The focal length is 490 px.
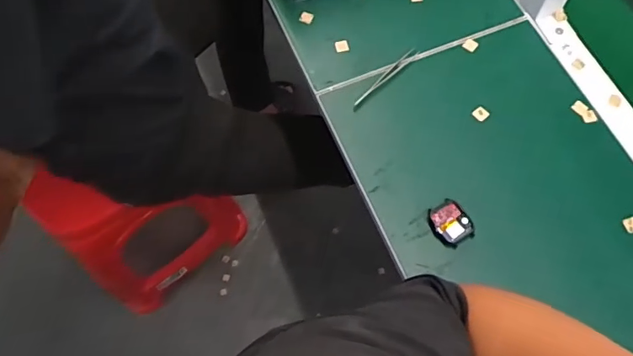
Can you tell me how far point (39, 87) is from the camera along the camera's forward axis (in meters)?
0.49

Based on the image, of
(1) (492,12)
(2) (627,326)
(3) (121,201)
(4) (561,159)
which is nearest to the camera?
(2) (627,326)

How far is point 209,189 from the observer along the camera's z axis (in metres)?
0.82

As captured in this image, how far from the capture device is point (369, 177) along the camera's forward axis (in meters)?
0.55

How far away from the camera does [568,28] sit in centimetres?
60.8

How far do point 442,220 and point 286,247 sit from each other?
782mm

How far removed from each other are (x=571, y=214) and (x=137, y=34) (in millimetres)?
577

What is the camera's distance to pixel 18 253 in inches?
27.22

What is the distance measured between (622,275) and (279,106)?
3.159 feet

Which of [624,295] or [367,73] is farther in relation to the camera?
[367,73]

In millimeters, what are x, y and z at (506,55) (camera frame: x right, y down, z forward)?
(238, -153, 601)

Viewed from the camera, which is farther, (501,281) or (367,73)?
(367,73)

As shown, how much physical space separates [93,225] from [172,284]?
0.39 m

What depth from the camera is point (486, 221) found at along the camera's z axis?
53.4cm

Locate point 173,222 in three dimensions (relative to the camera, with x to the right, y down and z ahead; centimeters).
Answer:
(-29.2, 9.2, 102.4)

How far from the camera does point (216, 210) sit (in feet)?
3.76

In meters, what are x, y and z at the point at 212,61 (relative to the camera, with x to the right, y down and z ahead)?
(-0.288, -0.326, 1.384)

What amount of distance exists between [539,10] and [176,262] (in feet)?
2.88

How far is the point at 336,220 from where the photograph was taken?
1.26 m

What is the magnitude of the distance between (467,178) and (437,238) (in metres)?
0.09

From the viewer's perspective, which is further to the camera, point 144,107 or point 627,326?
point 144,107

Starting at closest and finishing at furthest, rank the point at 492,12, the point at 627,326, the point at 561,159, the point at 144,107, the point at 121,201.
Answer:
the point at 627,326 < the point at 561,159 < the point at 492,12 < the point at 144,107 < the point at 121,201

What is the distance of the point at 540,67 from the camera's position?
0.59 metres
